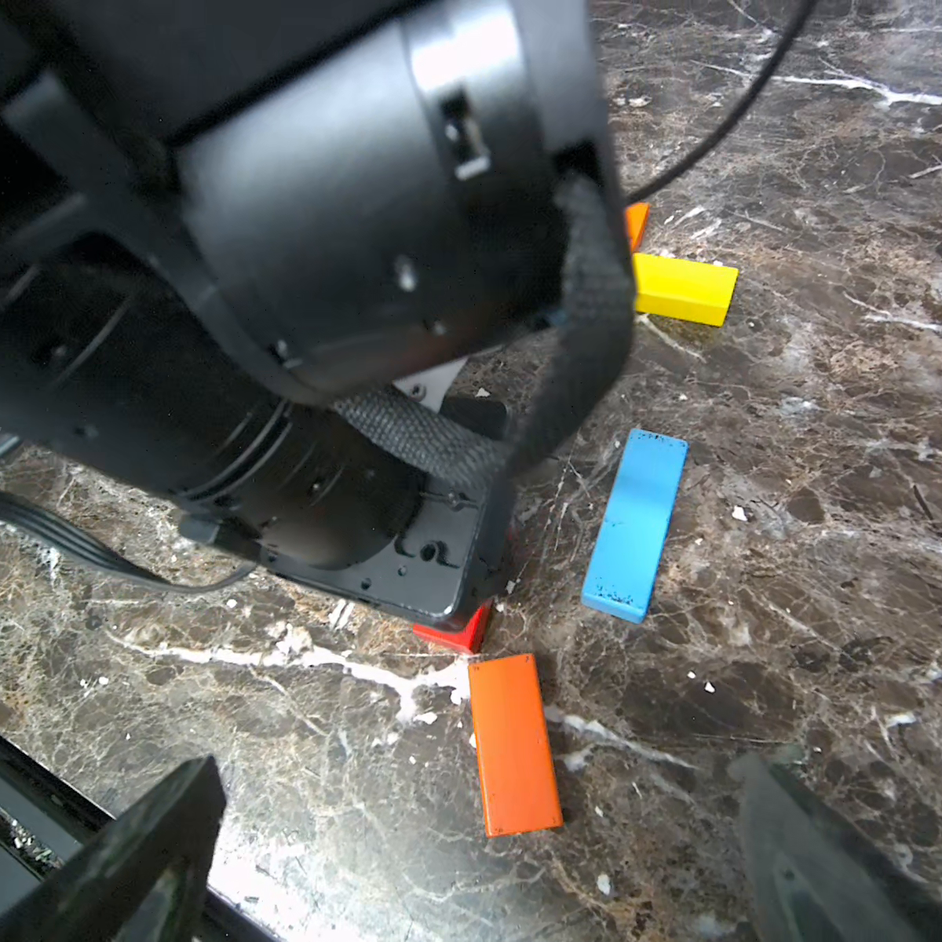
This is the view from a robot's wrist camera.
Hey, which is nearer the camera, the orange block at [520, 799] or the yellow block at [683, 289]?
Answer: the orange block
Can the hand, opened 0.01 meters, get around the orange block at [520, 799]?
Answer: no
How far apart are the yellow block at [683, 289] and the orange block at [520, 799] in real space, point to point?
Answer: roughly 0.26 meters
